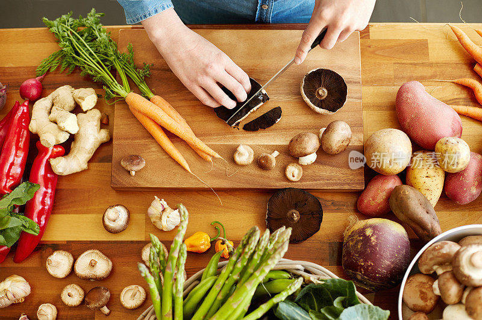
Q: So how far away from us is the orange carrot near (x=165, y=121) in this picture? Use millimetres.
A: It's roughly 774 mm from the lens.
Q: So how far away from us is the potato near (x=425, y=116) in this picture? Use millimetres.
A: It's roughly 751 mm from the lens.
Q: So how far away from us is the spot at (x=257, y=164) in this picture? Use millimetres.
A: It's roughly 780 mm from the lens.
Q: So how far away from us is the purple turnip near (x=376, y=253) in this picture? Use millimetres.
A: It's roughly 691 mm from the lens.
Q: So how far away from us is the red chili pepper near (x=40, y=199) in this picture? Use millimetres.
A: It's roughly 770 mm from the lens.
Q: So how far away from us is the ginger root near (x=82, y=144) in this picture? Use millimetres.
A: It's roughly 783 mm from the lens.
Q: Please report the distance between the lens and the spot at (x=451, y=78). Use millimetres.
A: Its depth is about 822 mm.
